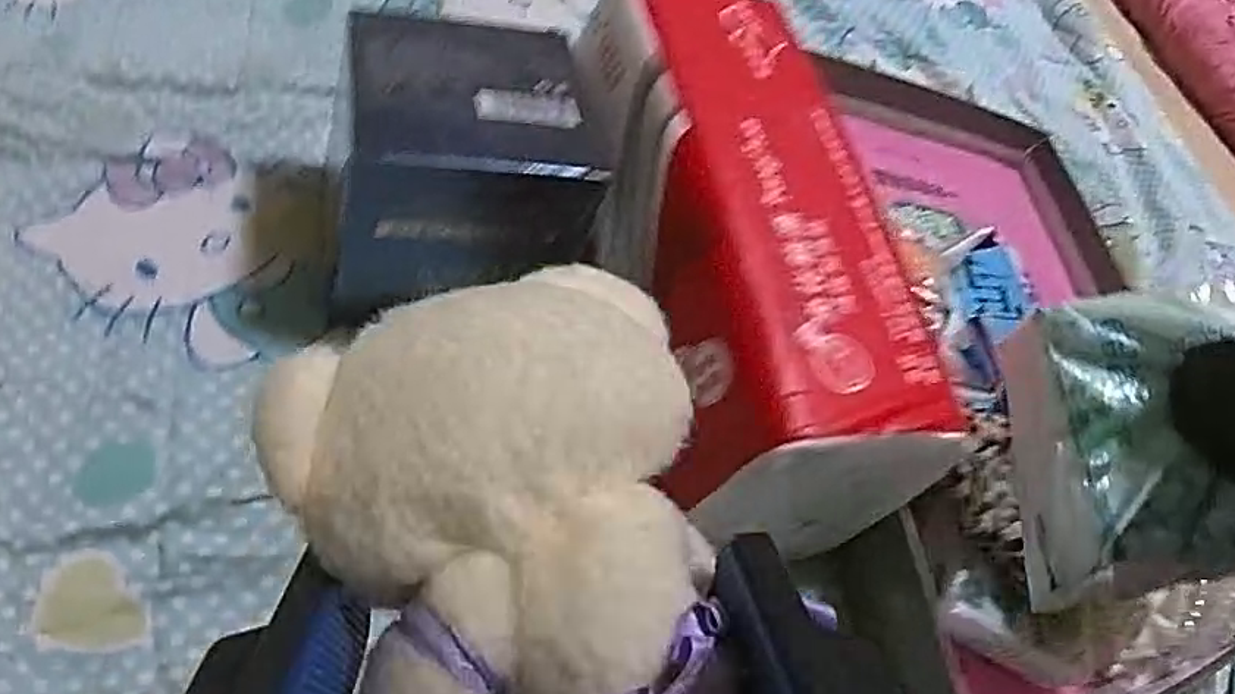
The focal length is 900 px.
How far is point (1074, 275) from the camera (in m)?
0.434
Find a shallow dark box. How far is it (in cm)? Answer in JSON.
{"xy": [477, 176], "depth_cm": 24.6}
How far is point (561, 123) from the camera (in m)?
0.263
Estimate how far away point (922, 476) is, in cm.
23.4
